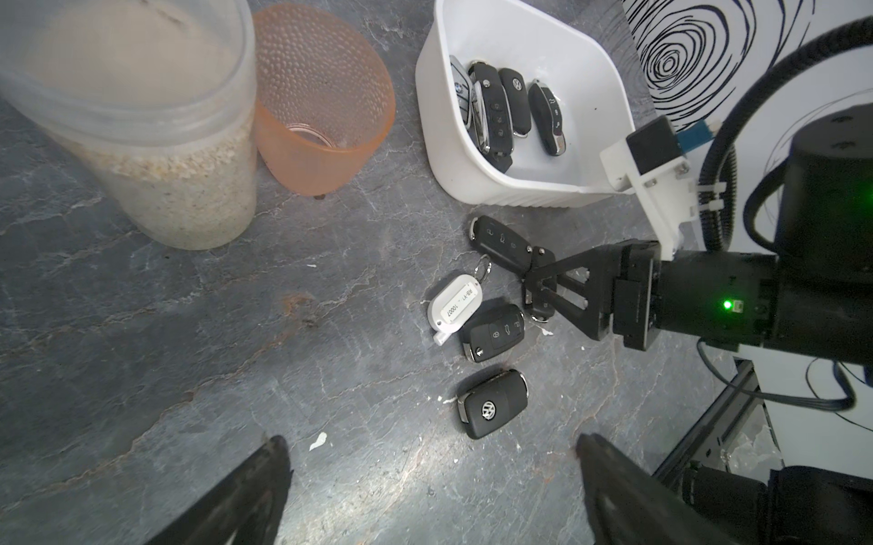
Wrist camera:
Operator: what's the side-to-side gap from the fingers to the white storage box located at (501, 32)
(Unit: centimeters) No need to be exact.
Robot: 7 centimetres right.
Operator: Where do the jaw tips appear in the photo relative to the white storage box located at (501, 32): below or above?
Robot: Below.
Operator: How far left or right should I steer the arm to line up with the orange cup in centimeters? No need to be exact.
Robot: 7 centimetres left.
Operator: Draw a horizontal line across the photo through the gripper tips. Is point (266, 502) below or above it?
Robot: Below.
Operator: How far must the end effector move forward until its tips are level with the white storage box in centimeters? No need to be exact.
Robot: 30 centimetres.
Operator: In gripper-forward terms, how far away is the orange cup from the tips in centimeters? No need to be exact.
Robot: 16 centimetres.
